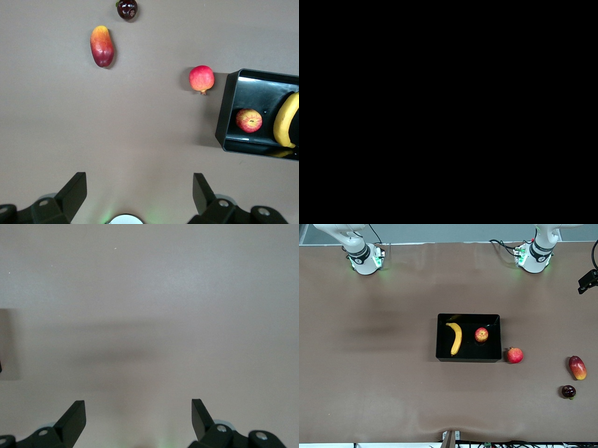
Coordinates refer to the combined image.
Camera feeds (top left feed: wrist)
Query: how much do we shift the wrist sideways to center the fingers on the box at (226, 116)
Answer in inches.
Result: 9.2 in to the right.
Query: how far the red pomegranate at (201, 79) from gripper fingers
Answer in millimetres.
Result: 424 mm.
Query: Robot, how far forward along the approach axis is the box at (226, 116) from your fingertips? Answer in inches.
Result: 14.6 in.
